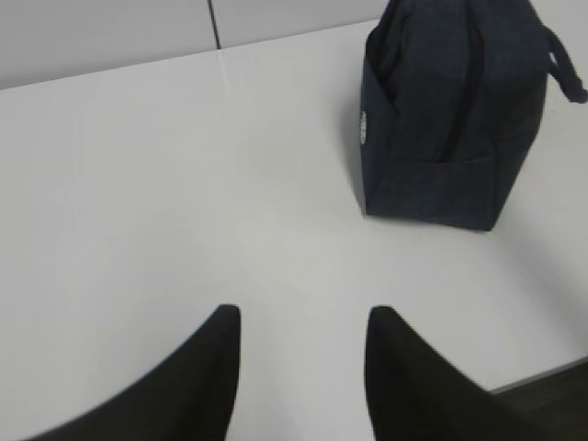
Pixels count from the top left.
Q: i need the depth for the lunch bag at x=457, y=118
Answer in inches. Format: JSON
A: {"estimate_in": 14.6}
Q: The spot at x=578, y=375 is how far from the camera (inches)? Format: JSON
A: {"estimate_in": 14.7}
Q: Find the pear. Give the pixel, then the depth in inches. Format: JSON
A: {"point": null, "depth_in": null}
